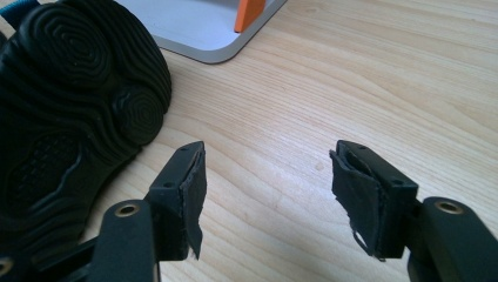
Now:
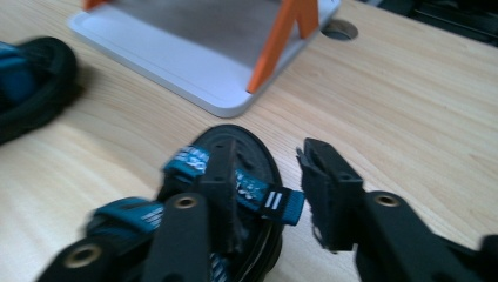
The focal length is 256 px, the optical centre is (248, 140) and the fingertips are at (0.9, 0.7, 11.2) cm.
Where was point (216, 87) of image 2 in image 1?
[201, 32]
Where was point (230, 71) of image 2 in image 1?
[216, 15]
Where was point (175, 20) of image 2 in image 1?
out of view
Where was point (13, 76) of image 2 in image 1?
out of view
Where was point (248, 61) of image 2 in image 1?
[234, 4]
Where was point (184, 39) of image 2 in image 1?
out of view
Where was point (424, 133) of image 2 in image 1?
[447, 50]
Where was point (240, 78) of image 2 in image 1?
[227, 21]
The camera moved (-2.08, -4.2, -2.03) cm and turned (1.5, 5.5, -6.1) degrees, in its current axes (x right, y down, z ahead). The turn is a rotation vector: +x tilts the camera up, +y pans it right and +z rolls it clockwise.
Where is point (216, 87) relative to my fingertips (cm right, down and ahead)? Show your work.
Match in image 1: (201, 32)
Lens distortion: small
Corrected for the turn = (201, 32) rotated by (-1.5, -5.5, 6.1) degrees = (187, 32)
Parallax in y = 32 − 87 = -55 px
Pixels from centre = 32 − 140 = -108 px
Depth = (focal length × move down − pixels from centre × move ahead) ÷ parallax = (256 × (-4.2) − (-108) × (-2.03)) ÷ (-55) = (-1075.2 − 219.24) ÷ (-55) = -1294.44 ÷ (-55) = 23.5 cm
Right of the camera = (x − centre x) × depth ÷ focal length = (216 − 248) × 23.5 ÷ 256 = -2.9 cm
Down from the camera = (y − centre y) × depth ÷ focal length = (87 − 140) × 23.5 ÷ 256 = -4.9 cm
Offset = (right, down, depth) − fingertips = (-2.9, -4.9, 23.5) − (0.9, 0.7, 11.2) = (-3.8, -5.6, 12.3) cm
Between the fingers? no
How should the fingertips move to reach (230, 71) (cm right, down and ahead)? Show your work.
Match in image 1: (216, 15)
Lens distortion: small
Corrected for the turn = (216, 15) rotated by (-1.5, -5.5, 6.1) degrees = (205, 18)
Parallax in y = 18 − 71 = -53 px
Pixels from centre = 18 − 140 = -122 px
Depth = (focal length × move down − pixels from centre × move ahead) ÷ parallax = (256 × (-4.2) − (-122) × (-2.03)) ÷ (-53) = (-1075.2 − 247.66) ÷ (-53) = -1322.86 ÷ (-53) = 25.0 cm
Right of the camera = (x − centre x) × depth ÷ focal length = (230 − 248) × 25.0 ÷ 256 = -1.8 cm
Down from the camera = (y − centre y) × depth ÷ focal length = (71 − 140) × 25.0 ÷ 256 = -6.7 cm
Offset = (right, down, depth) − fingertips = (-1.8, -6.7, 25.0) − (0.9, 0.7, 11.2) = (-2.7, -7.4, 13.8) cm
Between the fingers? no
